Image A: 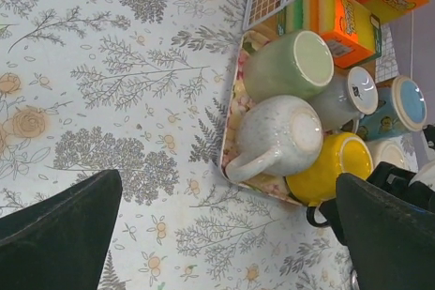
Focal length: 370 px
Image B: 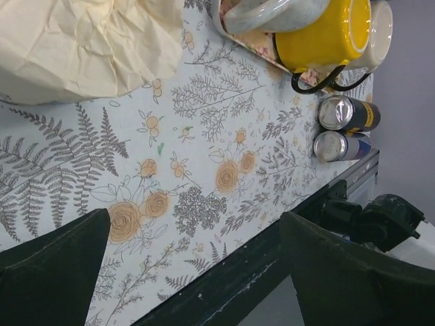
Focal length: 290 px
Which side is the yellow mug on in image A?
Right.

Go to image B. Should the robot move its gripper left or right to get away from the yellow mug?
Left.

